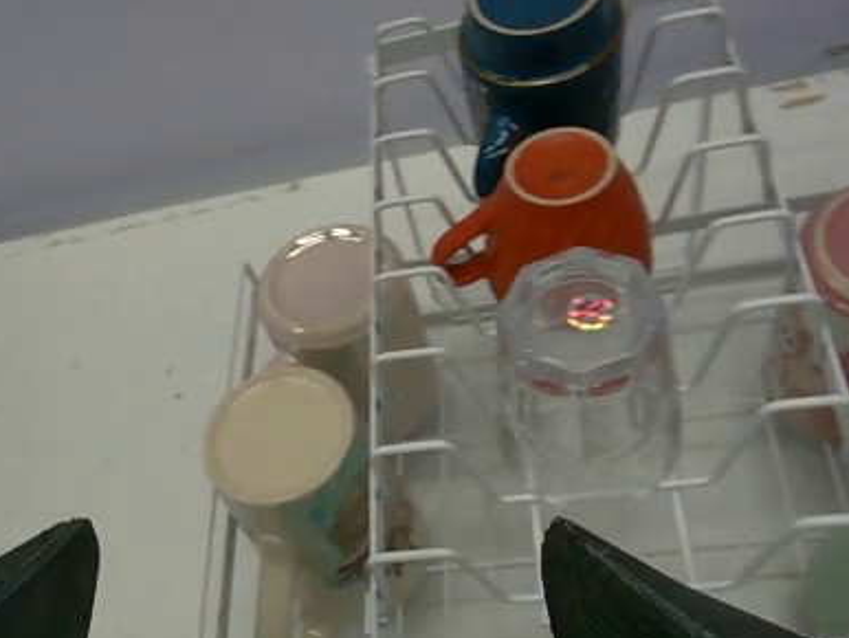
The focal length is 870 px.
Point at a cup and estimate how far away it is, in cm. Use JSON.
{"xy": [564, 194], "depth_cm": 29.5}
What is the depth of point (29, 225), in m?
0.827
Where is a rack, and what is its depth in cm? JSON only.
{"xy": [755, 504], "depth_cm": 49.9}
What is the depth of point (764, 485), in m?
0.503
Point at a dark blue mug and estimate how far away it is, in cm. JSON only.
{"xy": [539, 29], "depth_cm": 30.9}
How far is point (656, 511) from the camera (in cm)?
51.3
